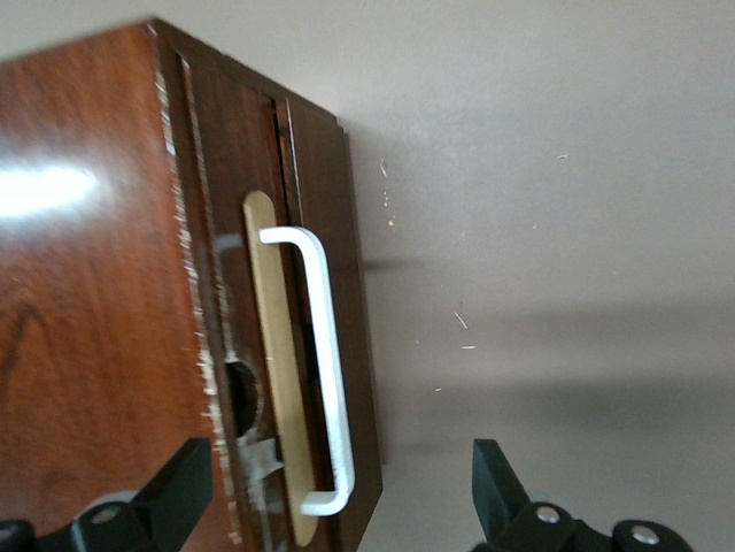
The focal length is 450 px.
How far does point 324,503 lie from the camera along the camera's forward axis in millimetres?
239

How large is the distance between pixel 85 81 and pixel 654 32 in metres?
0.349

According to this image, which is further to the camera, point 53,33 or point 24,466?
point 53,33

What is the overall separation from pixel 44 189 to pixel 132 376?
0.319 feet

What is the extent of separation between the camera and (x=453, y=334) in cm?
37.8

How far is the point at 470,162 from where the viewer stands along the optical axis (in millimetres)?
352

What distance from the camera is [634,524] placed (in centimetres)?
9.8

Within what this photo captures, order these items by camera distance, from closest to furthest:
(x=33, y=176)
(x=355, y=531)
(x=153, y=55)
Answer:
1. (x=153, y=55)
2. (x=33, y=176)
3. (x=355, y=531)

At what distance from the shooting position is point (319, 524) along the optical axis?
26.5cm

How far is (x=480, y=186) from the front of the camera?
0.353 metres

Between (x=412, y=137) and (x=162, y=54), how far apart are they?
21.7 centimetres

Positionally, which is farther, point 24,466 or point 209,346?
point 24,466

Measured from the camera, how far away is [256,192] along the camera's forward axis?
0.764ft

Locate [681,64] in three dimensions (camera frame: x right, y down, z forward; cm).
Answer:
(21.3, -14.8, 30.3)

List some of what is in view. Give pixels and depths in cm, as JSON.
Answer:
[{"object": "drawer", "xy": [327, 334], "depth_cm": 23.1}]

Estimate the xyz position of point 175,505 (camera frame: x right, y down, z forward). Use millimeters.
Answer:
(-55, 62, 123)

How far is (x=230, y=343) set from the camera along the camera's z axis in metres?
0.207

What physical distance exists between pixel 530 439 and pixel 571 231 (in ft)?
0.578
